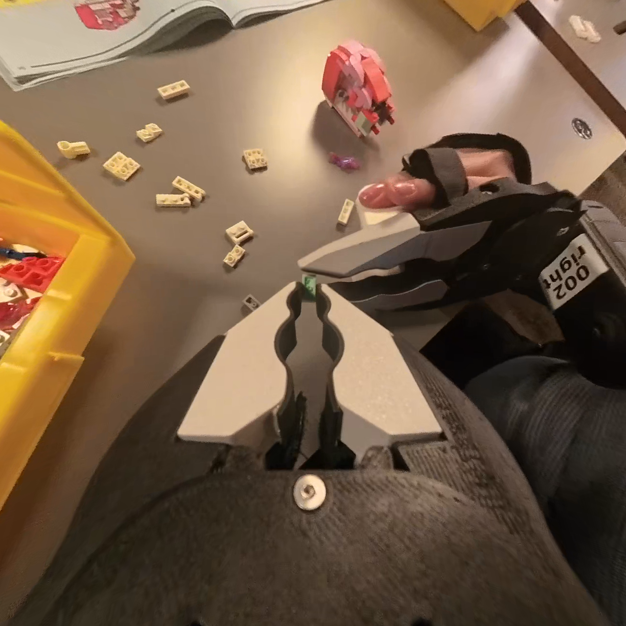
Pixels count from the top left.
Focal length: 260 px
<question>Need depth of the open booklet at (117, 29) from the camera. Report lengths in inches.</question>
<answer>8.6 in</answer>
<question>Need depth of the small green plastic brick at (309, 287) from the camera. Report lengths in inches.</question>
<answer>5.7 in</answer>
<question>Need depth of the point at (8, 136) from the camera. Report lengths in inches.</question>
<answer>3.4 in</answer>
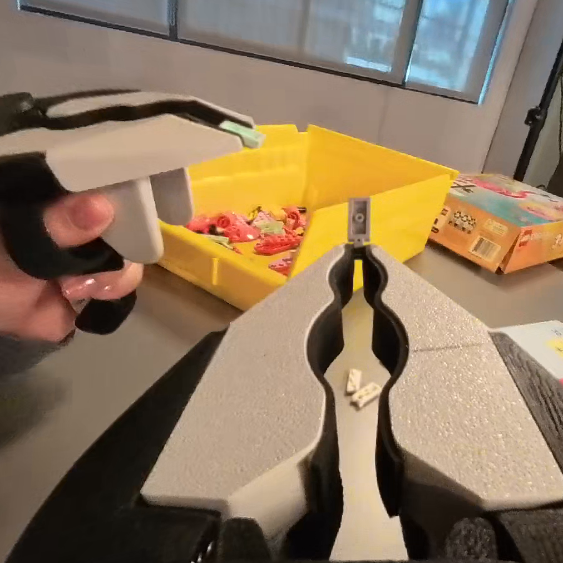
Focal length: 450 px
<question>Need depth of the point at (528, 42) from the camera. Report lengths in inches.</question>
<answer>121.7 in</answer>
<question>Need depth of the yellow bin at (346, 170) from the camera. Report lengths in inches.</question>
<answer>22.2 in</answer>
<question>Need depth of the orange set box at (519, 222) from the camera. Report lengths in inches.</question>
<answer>18.5 in</answer>
